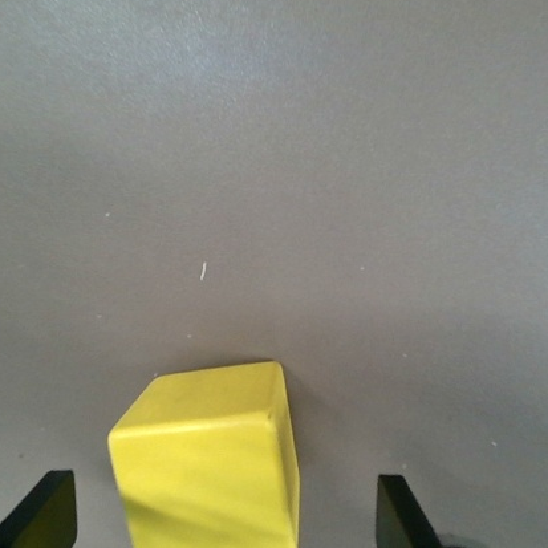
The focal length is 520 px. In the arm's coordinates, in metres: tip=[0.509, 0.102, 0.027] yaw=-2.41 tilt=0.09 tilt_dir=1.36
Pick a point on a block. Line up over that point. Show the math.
Block: pixel (211, 470)
Going straight down, the gripper lands at: (230, 487)
Offset right in the picture: about -0.003 m
Offset up in the picture: about 0.015 m
Picture right, in the arm's axes = (cos(yaw), sin(yaw)) = (cos(-2.41), sin(-2.41)) = (-0.744, -0.668)
Picture up, in the arm's axes = (-sin(yaw), cos(yaw)) = (0.668, -0.744)
Move = offset right * picture right + offset up * picture up = -0.003 * (-0.744, -0.668) + 0.015 * (0.668, -0.744) = (0.012, -0.009) m
Goal = tip + move = (0.509, 0.102) + (0.012, -0.009) = (0.521, 0.093) m
Length of the move = sqrt(0.012^2 + (-0.009)^2) = 0.015 m
Already lined up (within 0.02 m)? 0.015 < 0.02, so yes
